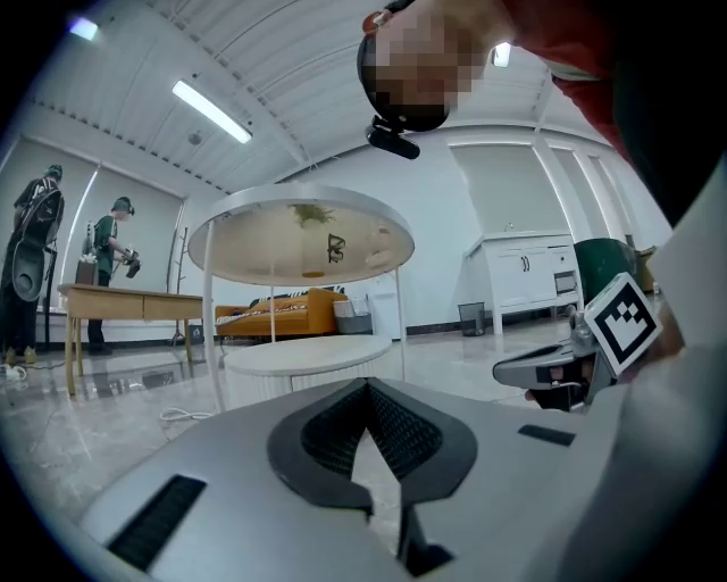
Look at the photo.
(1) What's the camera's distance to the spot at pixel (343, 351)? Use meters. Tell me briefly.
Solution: 0.36 metres or so.
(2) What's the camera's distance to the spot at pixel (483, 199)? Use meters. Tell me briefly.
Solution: 1.79 metres or so.
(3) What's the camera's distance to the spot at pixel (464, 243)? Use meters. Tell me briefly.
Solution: 1.75 metres or so.
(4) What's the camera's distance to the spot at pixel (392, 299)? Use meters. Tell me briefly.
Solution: 1.59 metres or so.
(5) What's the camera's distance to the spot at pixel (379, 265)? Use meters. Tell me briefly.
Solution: 0.57 metres or so.
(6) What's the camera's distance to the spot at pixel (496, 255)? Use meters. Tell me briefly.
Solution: 1.18 metres or so.
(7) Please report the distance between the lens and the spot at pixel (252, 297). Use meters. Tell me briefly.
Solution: About 2.60 metres from the camera.
